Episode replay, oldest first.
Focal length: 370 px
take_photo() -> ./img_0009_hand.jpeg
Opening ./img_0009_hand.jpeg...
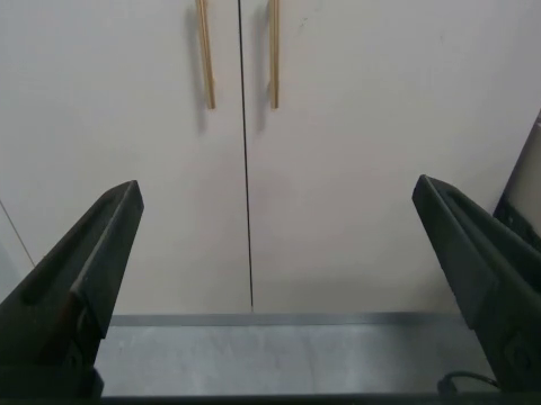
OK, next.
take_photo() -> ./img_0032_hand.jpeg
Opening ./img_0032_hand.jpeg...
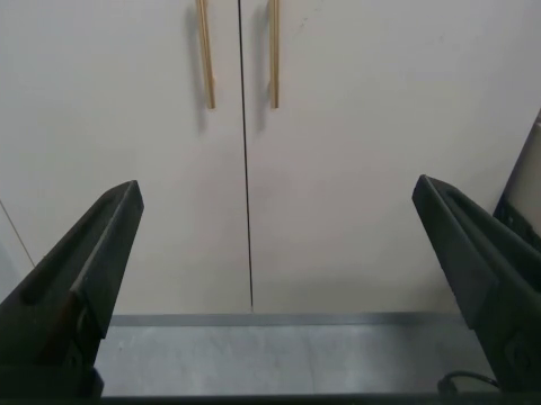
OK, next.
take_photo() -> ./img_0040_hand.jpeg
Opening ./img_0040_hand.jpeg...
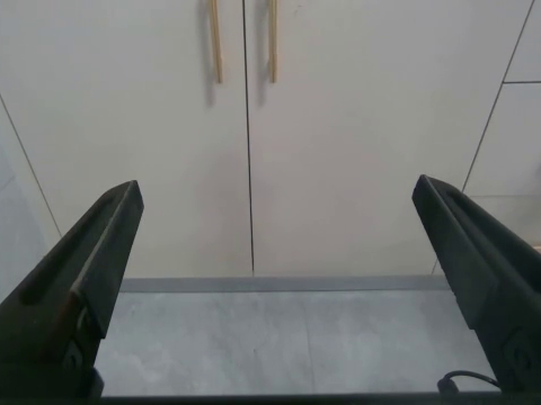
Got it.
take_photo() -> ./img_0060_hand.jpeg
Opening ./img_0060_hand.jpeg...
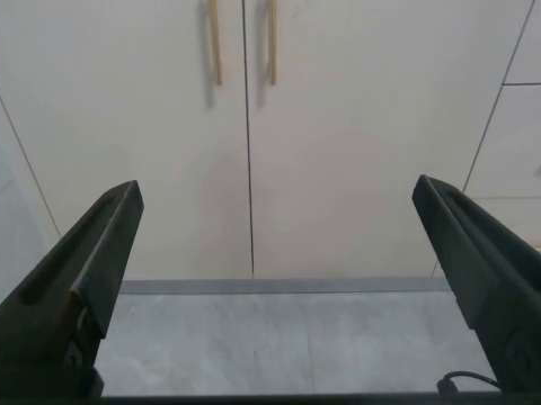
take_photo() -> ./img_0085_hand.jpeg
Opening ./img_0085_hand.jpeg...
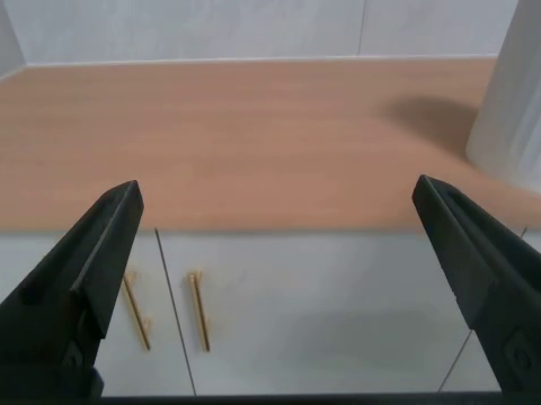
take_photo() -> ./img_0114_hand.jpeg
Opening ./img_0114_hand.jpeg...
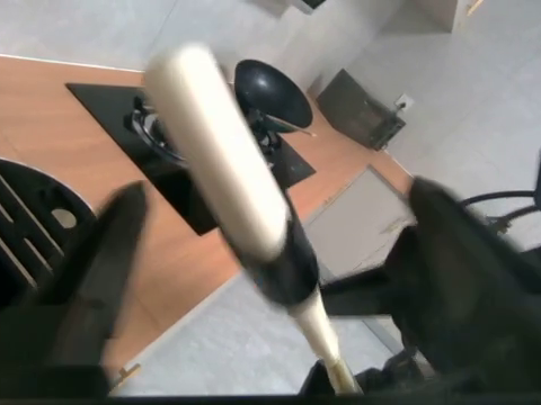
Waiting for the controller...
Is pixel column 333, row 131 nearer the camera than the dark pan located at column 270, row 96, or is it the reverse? dark pan located at column 270, row 96
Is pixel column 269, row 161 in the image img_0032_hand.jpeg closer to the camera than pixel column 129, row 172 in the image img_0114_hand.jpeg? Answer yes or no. Yes
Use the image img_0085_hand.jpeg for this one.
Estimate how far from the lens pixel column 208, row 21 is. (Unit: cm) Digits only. 80.2
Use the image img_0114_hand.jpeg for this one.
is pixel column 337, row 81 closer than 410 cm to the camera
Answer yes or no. Yes
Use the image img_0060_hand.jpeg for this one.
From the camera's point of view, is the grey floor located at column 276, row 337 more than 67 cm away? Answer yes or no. Yes
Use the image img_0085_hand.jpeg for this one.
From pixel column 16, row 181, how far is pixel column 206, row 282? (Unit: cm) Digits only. 26.3
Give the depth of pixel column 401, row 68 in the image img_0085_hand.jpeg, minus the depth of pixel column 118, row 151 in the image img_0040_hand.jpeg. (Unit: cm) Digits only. 16.8
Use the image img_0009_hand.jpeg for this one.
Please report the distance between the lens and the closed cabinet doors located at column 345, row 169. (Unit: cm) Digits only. 55.8
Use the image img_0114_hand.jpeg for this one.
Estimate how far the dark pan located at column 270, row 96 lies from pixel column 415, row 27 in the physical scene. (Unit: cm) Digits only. 96.7
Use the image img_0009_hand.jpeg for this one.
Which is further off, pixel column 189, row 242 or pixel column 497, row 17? pixel column 189, row 242
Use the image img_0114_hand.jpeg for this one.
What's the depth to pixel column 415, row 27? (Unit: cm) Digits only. 167.9
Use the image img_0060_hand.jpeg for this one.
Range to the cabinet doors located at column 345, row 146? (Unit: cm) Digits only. 65.4
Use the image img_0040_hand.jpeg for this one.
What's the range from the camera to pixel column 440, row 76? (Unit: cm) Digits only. 58.7
